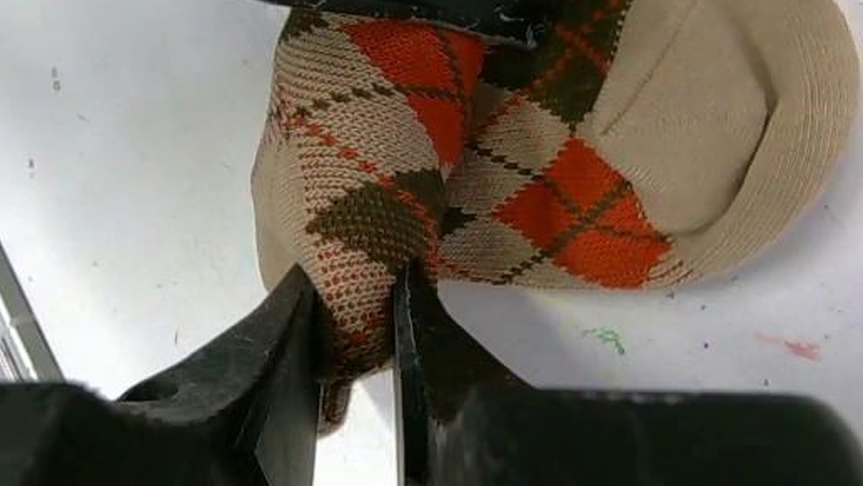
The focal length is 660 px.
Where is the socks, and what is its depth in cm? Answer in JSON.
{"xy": [555, 151], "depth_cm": 14.4}
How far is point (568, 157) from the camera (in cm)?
14.3
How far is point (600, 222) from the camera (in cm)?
14.2
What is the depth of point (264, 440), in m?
0.066
